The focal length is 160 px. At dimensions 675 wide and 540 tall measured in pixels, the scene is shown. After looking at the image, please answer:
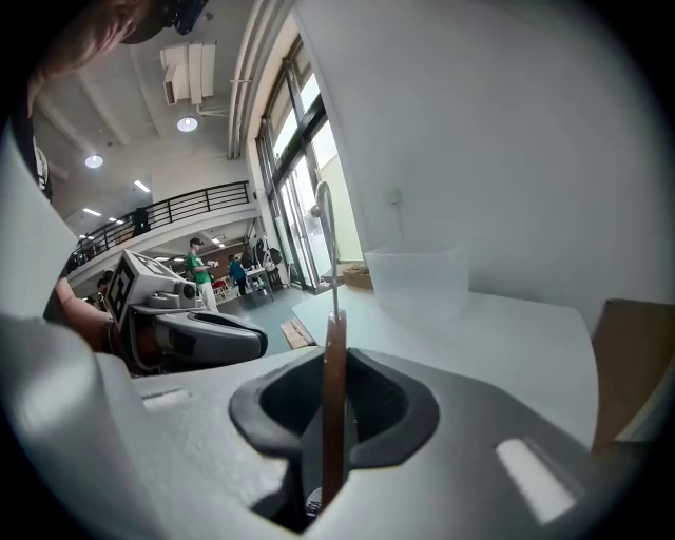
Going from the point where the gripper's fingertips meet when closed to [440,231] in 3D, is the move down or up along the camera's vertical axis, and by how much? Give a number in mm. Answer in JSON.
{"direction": "up", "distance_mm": 243}

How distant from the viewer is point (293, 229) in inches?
130.59

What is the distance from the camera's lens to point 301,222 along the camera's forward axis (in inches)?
112.71

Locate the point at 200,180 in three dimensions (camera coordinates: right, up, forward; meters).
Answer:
(-4.246, 2.653, 3.639)

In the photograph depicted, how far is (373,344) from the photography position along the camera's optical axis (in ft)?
1.567

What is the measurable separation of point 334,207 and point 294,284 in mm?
2841

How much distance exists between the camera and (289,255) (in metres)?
4.090

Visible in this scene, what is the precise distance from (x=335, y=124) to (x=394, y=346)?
1.519m

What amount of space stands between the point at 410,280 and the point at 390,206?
632 mm

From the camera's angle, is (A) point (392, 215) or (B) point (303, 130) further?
(B) point (303, 130)

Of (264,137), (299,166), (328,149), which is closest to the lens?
(328,149)

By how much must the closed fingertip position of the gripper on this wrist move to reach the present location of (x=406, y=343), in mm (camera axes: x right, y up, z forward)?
(214, -181, 331)

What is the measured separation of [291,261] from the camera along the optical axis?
4069 millimetres

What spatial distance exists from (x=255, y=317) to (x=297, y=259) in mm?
1573

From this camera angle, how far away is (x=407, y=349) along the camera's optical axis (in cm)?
41.2

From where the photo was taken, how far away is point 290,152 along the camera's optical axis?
7.310ft

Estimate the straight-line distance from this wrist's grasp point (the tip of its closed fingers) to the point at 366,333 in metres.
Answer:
0.486

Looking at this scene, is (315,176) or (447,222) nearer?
(447,222)

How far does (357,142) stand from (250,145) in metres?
4.599

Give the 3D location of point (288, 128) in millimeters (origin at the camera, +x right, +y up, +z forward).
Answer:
(-934, 2587, 2341)

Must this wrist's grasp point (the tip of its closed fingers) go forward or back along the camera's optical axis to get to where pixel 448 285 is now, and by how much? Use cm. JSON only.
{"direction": "forward", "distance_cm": 30.8}

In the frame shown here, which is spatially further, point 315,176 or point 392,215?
point 315,176

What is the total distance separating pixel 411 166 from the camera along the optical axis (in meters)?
0.759

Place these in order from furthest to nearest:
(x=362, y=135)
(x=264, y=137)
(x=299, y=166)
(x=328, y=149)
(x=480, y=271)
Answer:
(x=264, y=137), (x=299, y=166), (x=328, y=149), (x=362, y=135), (x=480, y=271)

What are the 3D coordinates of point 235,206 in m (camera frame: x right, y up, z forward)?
(-3.180, 1.875, 4.256)

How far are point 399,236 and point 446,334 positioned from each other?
706mm

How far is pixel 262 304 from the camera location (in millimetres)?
3449
